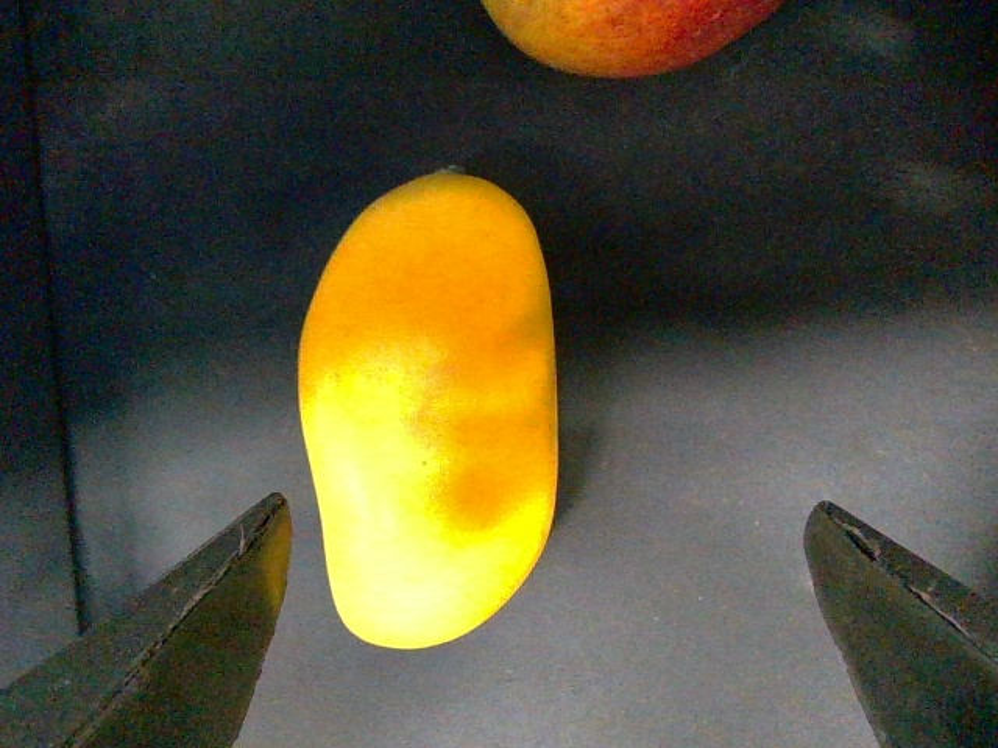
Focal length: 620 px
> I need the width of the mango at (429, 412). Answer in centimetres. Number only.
5.7
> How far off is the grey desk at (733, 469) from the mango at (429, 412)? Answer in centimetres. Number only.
8.6
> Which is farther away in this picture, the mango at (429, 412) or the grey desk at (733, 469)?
grey desk
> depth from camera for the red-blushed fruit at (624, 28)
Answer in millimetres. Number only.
129
